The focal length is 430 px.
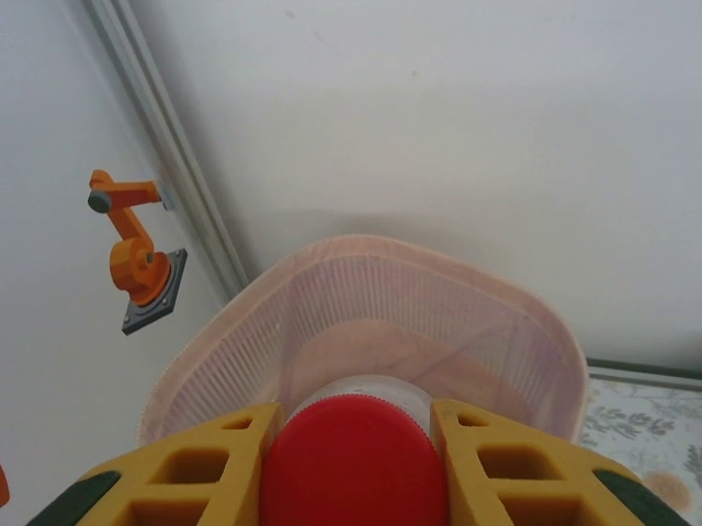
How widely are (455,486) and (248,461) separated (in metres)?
0.03

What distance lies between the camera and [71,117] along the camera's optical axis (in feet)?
1.22

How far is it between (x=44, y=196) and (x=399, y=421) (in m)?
0.39

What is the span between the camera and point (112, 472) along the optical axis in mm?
64

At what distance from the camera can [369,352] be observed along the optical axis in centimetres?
44.9

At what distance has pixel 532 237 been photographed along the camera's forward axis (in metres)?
0.50

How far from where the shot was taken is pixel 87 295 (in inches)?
15.72

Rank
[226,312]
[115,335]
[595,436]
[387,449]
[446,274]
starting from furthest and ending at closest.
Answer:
1. [595,436]
2. [115,335]
3. [226,312]
4. [446,274]
5. [387,449]

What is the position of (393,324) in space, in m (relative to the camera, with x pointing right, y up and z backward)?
(0.044, -0.058, -0.407)

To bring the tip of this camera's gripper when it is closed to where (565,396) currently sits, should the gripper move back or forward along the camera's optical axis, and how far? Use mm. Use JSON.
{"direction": "forward", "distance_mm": 172}

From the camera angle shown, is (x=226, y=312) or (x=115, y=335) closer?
(x=226, y=312)

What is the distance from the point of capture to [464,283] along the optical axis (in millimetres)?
335

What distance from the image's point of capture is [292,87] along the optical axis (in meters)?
0.45

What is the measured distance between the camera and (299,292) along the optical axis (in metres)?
0.41

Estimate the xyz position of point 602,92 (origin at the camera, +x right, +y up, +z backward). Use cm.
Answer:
(22.6, 15.0, -37.6)

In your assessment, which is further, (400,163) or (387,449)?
(400,163)

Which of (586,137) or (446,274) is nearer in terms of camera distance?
(446,274)

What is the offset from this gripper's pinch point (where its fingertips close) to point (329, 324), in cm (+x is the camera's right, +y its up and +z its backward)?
(-1.8, -2.6, -33.6)

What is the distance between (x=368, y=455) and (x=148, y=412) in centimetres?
27.5

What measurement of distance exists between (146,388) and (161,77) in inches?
13.59

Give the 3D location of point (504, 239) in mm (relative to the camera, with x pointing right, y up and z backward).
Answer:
(187, 28, -511)

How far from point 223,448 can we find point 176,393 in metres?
0.29

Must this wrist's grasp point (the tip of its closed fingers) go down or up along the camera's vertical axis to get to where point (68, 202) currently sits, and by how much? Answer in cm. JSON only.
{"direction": "up", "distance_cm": 8.8}

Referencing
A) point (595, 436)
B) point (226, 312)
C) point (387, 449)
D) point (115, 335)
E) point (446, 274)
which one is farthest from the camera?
point (595, 436)

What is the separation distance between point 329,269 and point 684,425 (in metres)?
0.47

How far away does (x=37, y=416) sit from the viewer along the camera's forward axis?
0.36 meters

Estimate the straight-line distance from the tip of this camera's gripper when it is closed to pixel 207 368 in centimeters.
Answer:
29.7
